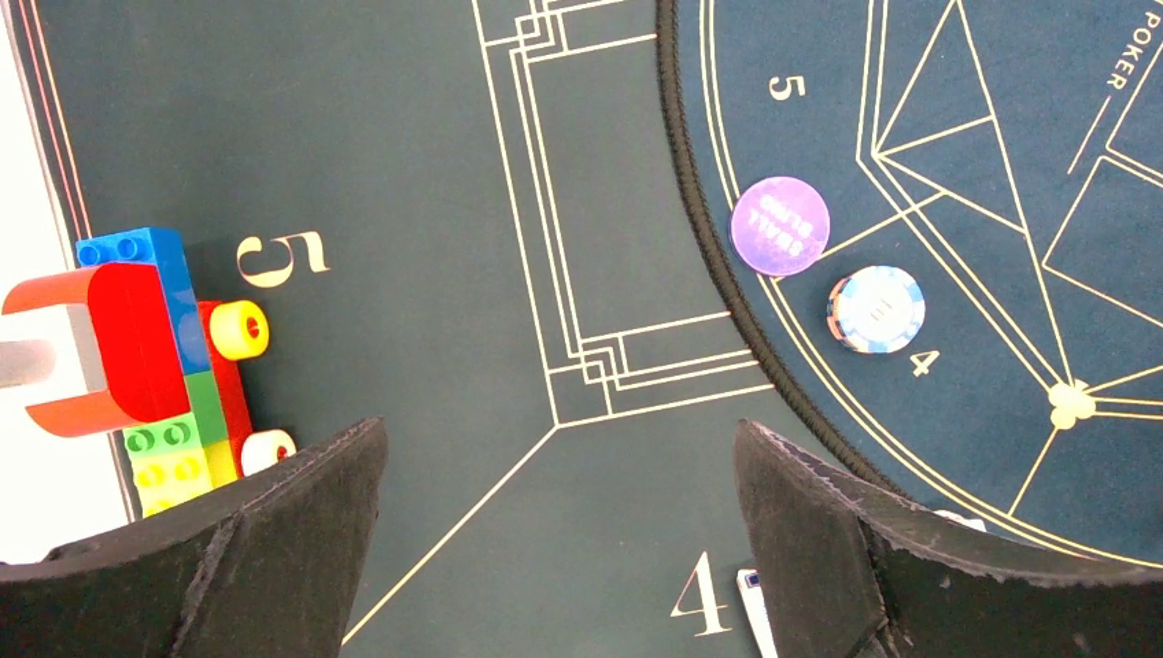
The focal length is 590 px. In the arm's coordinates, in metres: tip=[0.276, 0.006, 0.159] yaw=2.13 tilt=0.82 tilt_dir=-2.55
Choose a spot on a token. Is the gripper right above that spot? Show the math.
Token: pixel (781, 222)
Where the gripper would land: (580, 376)
Offset right in the picture ≈ 0.096 m
Offset up in the picture ≈ 0.076 m
Picture right, in the arm's axes = (cos(yaw), sin(yaw)) = (cos(2.13), sin(2.13)) = (-0.531, 0.848)
Picture up, in the arm's axes = (-sin(yaw), cos(yaw)) = (-0.848, -0.531)
Move = offset right * picture right + offset up * picture up = 0.096 * (-0.531, 0.848) + 0.076 * (-0.848, -0.531) = (-0.115, 0.041) m
Goal = tip + move = (0.276, 0.006) + (-0.115, 0.041) = (0.161, 0.047) m
Length of the move = sqrt((-0.115)^2 + 0.041^2) = 0.122 m
Lined up (within 0.02 m)? 0.122 >= 0.02, so no
